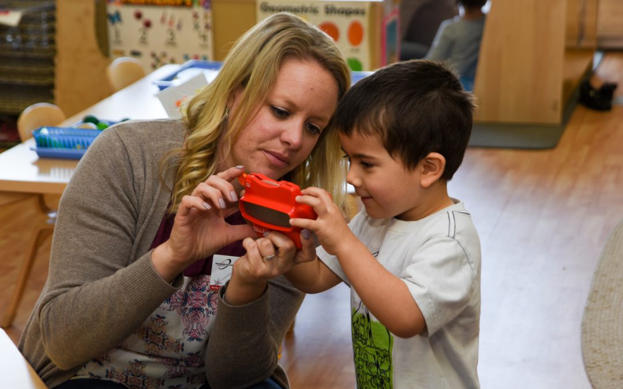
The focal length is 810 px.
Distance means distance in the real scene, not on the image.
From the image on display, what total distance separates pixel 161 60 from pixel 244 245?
10.3ft

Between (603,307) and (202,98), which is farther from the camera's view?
(603,307)

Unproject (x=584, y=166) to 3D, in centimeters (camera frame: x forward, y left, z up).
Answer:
(446, -151, 15)

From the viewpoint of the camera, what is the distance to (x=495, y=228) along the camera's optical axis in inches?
146

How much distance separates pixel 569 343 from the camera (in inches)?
108

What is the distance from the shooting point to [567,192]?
4.11 m

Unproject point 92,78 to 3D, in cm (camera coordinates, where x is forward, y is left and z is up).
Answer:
(444, 121, 64)

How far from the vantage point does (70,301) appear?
1398 mm

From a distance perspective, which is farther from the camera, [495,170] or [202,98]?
[495,170]

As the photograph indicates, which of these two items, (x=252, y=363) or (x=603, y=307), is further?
(x=603, y=307)

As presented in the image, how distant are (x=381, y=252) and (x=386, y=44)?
2.60 m

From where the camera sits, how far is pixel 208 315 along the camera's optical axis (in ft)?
5.10

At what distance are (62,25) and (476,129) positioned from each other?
2619mm

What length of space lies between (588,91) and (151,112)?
3.73m

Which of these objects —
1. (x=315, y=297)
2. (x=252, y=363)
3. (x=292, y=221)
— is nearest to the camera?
(x=292, y=221)

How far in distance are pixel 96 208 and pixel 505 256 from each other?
90.9 inches

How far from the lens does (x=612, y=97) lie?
566 cm

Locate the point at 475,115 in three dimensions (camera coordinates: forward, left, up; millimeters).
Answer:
(5410, -1102, 531)

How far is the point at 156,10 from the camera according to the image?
13.6 feet

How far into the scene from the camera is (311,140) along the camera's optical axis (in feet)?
5.04

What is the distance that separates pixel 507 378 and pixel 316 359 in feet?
2.06

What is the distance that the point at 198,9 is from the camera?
412cm

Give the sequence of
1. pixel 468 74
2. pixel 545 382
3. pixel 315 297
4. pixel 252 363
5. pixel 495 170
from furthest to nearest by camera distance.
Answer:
pixel 468 74, pixel 495 170, pixel 315 297, pixel 545 382, pixel 252 363
